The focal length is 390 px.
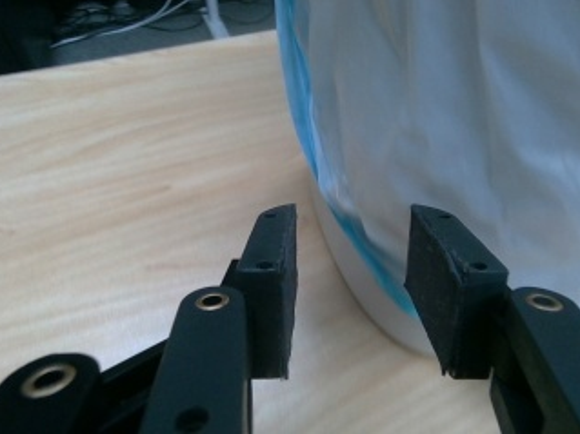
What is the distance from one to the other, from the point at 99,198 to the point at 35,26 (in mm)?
1500

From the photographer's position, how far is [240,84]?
33.6 cm

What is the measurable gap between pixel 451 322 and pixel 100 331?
0.18 m

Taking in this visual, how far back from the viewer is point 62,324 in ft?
0.67

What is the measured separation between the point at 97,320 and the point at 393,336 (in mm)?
152

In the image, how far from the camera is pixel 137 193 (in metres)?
0.26

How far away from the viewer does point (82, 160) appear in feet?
0.91

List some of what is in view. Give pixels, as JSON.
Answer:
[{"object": "blue-tinted liner bag", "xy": [311, 135]}]

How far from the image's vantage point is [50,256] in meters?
0.23

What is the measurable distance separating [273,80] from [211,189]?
0.13 m

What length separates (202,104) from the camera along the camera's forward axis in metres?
0.32

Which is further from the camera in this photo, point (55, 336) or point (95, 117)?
point (95, 117)

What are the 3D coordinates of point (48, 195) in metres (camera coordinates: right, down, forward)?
(-0.153, -0.014, 0.259)

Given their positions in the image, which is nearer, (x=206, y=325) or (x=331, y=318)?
(x=206, y=325)

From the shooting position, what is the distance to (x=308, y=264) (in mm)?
227

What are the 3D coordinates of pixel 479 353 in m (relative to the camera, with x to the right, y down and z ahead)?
(0.038, 0.028, 0.077)

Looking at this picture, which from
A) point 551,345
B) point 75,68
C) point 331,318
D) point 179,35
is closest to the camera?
point 551,345

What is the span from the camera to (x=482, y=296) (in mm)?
74
